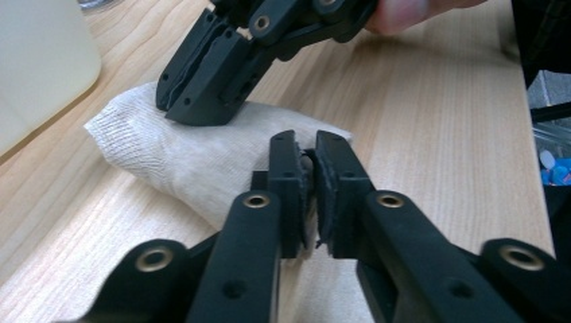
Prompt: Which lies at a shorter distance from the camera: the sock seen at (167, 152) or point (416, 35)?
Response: The sock seen at (167, 152).

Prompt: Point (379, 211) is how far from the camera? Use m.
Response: 0.062 m.

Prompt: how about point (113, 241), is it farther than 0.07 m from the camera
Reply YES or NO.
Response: YES.

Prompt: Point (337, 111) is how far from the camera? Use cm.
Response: 15.7 cm.

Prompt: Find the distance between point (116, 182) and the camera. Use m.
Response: 0.123 m.

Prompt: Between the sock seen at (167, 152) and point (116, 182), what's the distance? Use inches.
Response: 1.7 in.

